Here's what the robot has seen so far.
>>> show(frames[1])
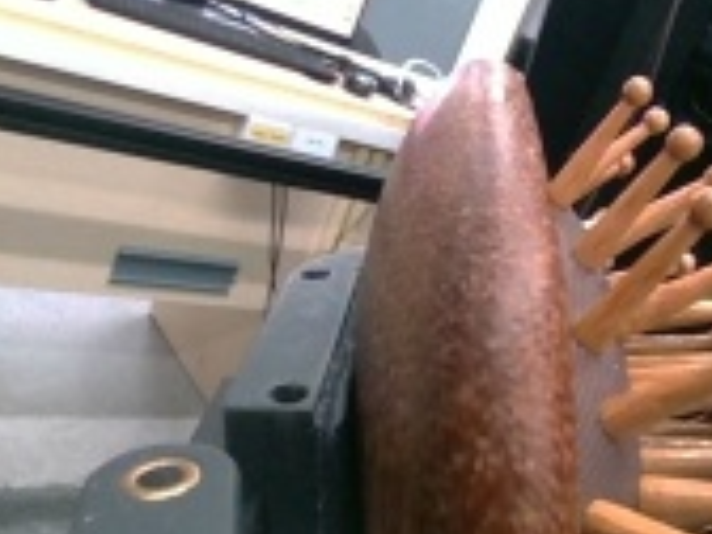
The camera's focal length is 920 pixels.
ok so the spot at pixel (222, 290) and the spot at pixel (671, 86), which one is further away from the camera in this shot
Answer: The spot at pixel (222, 290)
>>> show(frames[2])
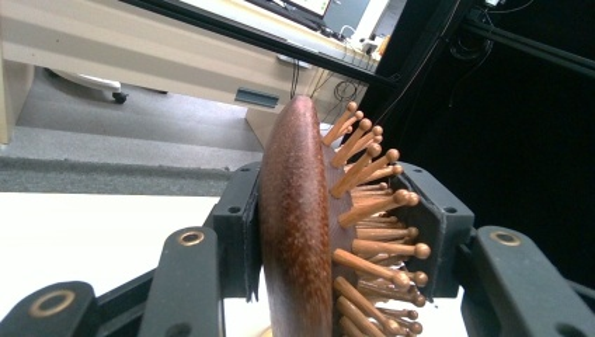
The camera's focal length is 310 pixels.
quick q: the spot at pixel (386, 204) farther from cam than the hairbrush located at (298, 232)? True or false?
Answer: True
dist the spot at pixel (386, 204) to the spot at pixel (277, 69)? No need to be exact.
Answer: 4 feet
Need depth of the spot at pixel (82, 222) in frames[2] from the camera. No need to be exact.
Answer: 1 foot
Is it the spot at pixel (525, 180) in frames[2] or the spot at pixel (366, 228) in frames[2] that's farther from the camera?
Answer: The spot at pixel (525, 180) in frames[2]
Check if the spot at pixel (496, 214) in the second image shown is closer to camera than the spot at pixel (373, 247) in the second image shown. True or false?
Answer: False
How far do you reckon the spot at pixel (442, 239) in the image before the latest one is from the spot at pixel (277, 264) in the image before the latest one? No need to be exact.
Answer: 5 feet
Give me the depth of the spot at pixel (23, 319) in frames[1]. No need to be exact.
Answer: 7 feet
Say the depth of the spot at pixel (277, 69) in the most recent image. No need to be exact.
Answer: 5 feet
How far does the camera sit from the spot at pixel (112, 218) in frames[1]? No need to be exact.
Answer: 5 feet
